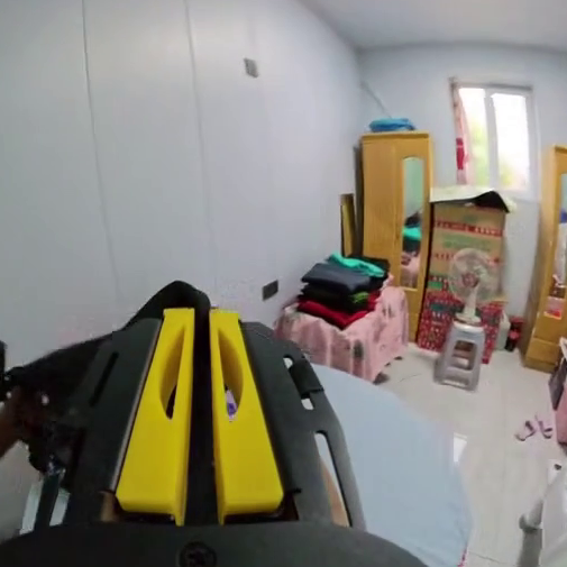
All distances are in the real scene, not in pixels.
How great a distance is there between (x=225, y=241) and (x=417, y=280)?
7.631 ft

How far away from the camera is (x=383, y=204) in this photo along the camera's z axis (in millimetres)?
3405

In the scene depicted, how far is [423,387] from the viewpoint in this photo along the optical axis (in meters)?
2.703

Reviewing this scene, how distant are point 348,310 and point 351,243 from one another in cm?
131.0

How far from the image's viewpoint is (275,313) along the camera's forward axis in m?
2.452

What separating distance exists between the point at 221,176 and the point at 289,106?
101.8cm

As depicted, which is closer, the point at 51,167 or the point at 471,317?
the point at 51,167

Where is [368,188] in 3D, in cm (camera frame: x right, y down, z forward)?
(97.8, -105.5, 344.2)

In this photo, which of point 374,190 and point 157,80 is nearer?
point 157,80

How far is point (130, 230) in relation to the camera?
1316 mm

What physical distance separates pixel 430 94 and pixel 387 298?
8.412ft

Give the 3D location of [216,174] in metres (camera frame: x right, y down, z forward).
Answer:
(-0.367, -0.641, 1.749)

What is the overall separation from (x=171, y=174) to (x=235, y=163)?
509mm

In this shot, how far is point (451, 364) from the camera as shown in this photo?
2924 mm

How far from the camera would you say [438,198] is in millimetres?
3097

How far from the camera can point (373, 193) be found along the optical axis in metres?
3.434

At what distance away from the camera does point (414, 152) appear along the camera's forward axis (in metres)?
3.142

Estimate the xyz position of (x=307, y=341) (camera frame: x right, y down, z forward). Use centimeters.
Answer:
(18.9, 43.8, 238.0)

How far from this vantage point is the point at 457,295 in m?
3.032

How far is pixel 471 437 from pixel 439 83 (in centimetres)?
365.4

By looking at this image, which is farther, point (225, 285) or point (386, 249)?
point (386, 249)

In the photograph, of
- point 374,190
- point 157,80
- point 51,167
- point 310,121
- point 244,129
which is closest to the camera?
point 51,167

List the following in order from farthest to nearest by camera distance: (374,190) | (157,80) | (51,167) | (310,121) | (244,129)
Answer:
(374,190)
(310,121)
(244,129)
(157,80)
(51,167)
